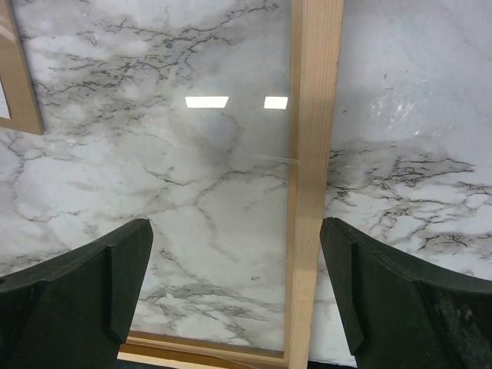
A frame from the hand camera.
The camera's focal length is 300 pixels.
- the brown backing board at x=24, y=119 fingertip range: 14.6 cm
